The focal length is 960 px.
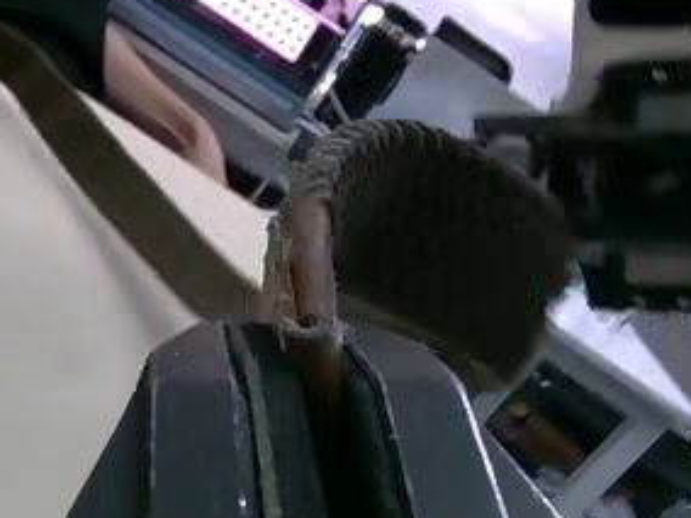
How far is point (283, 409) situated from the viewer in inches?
2.84

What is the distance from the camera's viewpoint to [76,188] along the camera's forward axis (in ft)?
1.562

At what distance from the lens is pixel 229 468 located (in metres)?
0.064

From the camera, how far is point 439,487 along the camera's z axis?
65 millimetres

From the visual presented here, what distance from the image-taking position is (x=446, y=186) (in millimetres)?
147

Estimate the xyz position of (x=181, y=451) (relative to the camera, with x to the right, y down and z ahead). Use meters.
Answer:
(-0.011, 0.013, 0.064)

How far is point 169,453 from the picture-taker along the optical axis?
64 mm

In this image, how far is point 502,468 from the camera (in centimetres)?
6.9

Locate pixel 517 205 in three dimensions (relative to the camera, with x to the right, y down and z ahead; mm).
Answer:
(25, -8, 154)

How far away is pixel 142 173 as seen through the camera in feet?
1.589

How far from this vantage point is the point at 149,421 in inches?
2.63

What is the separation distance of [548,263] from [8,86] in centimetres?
46.0

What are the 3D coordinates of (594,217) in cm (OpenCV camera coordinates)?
(5.9, -0.9, 24.3)
